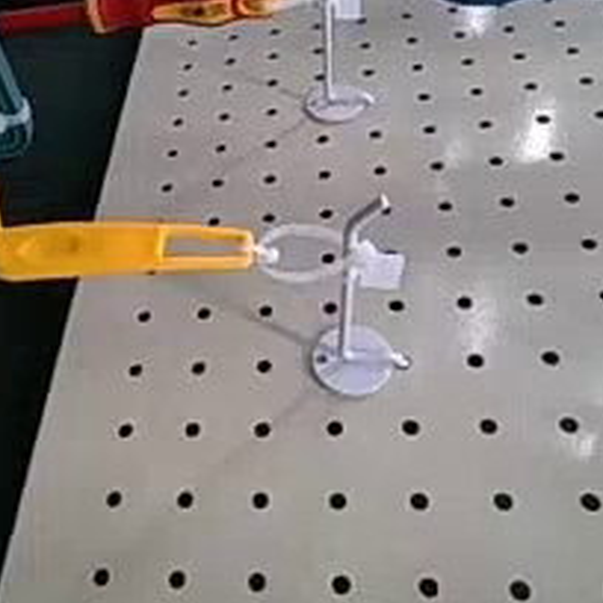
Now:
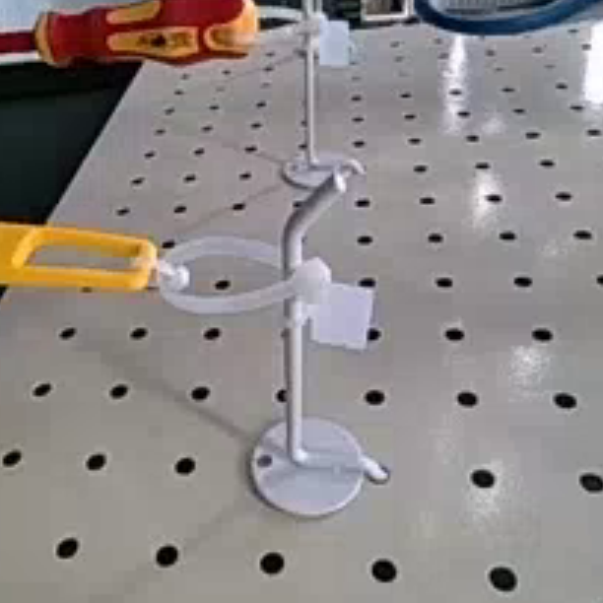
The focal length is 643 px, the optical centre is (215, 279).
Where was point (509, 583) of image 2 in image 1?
[492, 428]
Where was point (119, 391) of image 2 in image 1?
[204, 313]
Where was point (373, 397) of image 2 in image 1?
[396, 306]
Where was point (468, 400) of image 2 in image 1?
[465, 304]
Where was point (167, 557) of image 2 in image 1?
[262, 430]
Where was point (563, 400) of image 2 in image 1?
[533, 299]
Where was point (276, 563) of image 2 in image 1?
[337, 427]
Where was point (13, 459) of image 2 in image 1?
[136, 371]
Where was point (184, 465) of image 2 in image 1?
[263, 365]
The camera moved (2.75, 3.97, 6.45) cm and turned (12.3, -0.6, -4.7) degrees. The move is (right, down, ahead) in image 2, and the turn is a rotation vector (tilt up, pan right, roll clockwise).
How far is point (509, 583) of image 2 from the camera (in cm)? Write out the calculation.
Match in image 1: (492, 428)
Lens distortion: small
Corrected for the turn = (492, 428) rotated by (-12.3, 0.6, 4.7) degrees = (503, 610)
Parallax in y = 610 - 583 = 27 px
Pixels from centre = 610 - 279 = 331 px
Depth = (focal length * move down - pixels from centre * move ahead) / parallax = (643 * 3.97 - 331 * 6.45) / 27 = (2552.71 - 2134.95) / 27 = 417.76 / 27 = 15.5 cm
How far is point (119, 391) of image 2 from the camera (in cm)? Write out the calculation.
Match in image 1: (204, 313)
Lens distortion: small
Corrected for the turn = (204, 313) rotated by (-12.3, 0.6, 4.7) degrees = (202, 454)
Parallax in x = 202 - 119 = 83 px
Pixels from centre = 202 - 215 = -13 px
Depth = (focal length * move right - pixels from centre * move ahead) / parallax = (643 * 2.75 - (-13) * 6.45) / 83 = (1768.25 - (-83.85)) / 83 = 1852.1 / 83 = 22.3 cm
